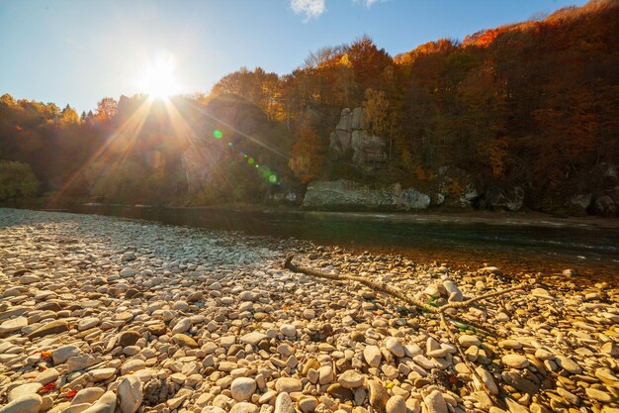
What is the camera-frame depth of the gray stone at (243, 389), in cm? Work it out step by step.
Edges: (229, 389), (256, 389)
Physical size across the line of sight ~ 32.1 cm
Size in the image = 256 - 229 = 27 px
Focal length ~ 230 px
Distance from the camera = focal length * physical size / size in the image = 230 * 32.1 / 27 = 273.4 cm
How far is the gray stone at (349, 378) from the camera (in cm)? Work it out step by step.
Edges: (337, 379), (364, 379)
Physical size across the line of sight ~ 35.0 cm
Size in the image = 364 - 337 = 27 px
Distance from the camera = focal length * physical size / size in the image = 230 * 35.0 / 27 = 298.1 cm
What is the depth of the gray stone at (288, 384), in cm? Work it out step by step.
Edges: (274, 384), (302, 385)
Physical size across the line of sight ~ 35.4 cm
Size in the image = sqrt((302 - 274)**2 + (385 - 384)**2) = 28 px
Distance from the camera = focal length * physical size / size in the image = 230 * 35.4 / 28 = 290.8 cm
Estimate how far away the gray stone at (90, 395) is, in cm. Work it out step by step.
Edges: (71, 403), (105, 391)
Physical size across the line of sight ~ 39.1 cm
Size in the image = sqrt((105 - 71)**2 + (403 - 391)**2) = 36 px
Distance from the camera = focal length * physical size / size in the image = 230 * 39.1 / 36 = 249.8 cm
